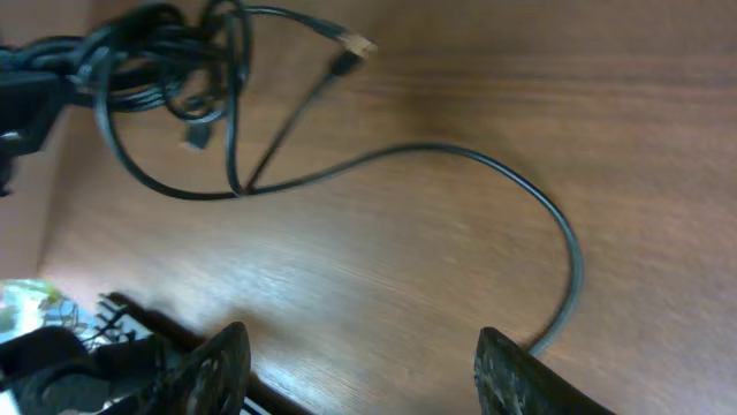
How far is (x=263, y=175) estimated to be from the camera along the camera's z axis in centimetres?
44.0

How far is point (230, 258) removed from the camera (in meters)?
0.455

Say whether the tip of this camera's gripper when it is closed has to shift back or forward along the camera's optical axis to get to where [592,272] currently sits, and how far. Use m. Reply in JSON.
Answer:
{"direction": "forward", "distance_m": 0.154}

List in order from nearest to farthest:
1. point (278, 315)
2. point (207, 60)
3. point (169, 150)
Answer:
1. point (207, 60)
2. point (278, 315)
3. point (169, 150)

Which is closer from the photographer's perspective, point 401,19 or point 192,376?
point 192,376

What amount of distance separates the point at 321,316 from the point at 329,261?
0.181 feet

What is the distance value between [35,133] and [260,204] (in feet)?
0.748

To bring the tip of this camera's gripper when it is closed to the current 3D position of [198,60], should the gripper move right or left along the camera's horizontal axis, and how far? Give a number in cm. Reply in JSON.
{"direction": "left", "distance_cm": 9.4}

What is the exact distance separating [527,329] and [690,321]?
3.61 inches

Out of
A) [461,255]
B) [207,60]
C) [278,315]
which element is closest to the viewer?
[207,60]

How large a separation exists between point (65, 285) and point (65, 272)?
25 millimetres

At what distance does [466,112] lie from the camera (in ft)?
1.018

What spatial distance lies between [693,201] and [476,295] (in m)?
0.149

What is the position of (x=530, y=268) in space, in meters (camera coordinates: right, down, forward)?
(0.120, 0.044, 0.271)

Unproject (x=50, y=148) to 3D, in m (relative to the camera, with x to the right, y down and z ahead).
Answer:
(-0.675, -0.126, 0.793)

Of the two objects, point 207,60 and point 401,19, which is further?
point 401,19

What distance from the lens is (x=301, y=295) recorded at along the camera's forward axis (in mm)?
387

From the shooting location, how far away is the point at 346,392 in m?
0.345

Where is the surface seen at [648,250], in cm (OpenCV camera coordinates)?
(17.9, 2.8, 23.3)

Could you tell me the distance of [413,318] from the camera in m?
0.316

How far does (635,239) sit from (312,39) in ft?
1.189

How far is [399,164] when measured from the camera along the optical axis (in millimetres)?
340

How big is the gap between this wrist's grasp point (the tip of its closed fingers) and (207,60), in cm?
19.0

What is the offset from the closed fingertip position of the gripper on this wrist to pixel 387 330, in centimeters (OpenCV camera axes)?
(2.0, 7.4, 23.4)

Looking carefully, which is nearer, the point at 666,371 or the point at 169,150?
the point at 666,371

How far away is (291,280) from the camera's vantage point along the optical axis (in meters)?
0.396

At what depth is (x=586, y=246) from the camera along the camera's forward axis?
25.3 centimetres
